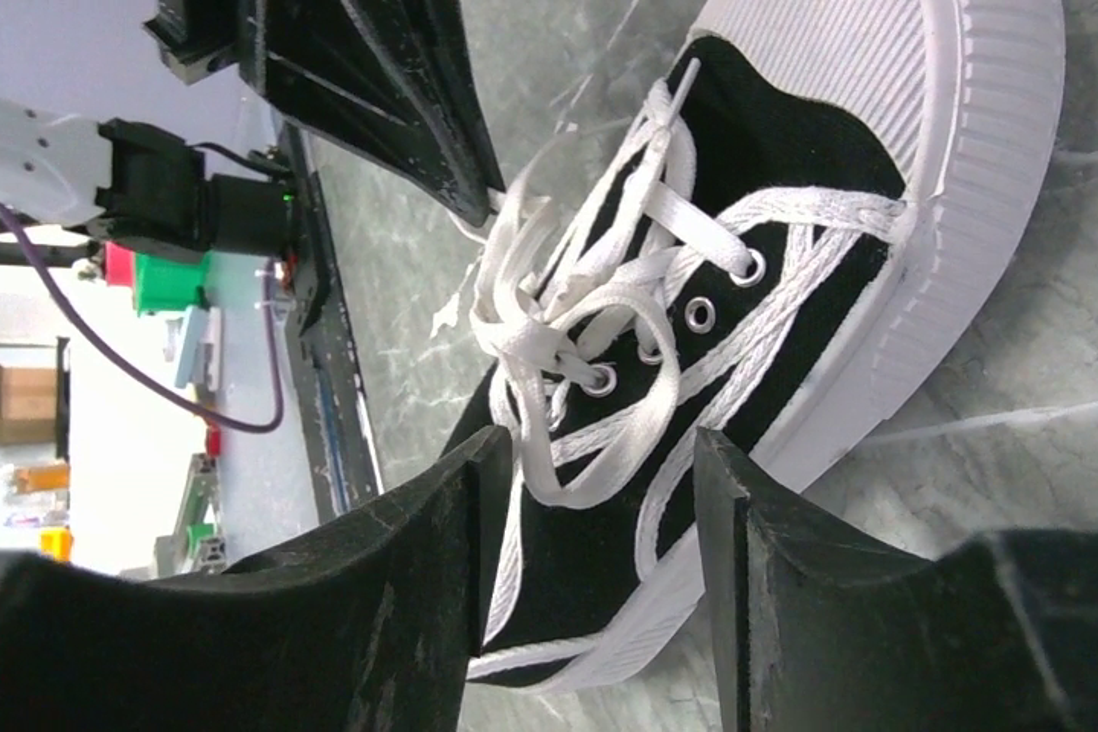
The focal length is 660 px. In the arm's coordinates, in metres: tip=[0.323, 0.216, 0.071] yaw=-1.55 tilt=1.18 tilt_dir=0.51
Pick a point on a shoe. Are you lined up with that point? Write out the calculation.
Shoe: pixel (755, 293)
Going straight down, the gripper lands at: (620, 445)
Gap right in the image ≈ 0.030 m
Gap up in the image ≈ 0.033 m
Image right, in the arm's axes = (cos(yaw), sin(yaw)) = (cos(-1.55), sin(-1.55)) = (0.021, -1.000)
Image up, in the arm's axes = (-sin(yaw), cos(yaw)) = (1.000, 0.021)
Move = gap right · image right + gap up · image up = 0.030 · (0.021, -1.000) + 0.033 · (1.000, 0.021) = (0.034, -0.029) m
Goal = tip + move = (0.323, 0.216) + (0.034, -0.029) = (0.357, 0.187) m
Distance to move = √(0.034² + (-0.029)²) = 0.045 m
Lined up (within 0.02 m)? 0.045 ≥ 0.02, so no
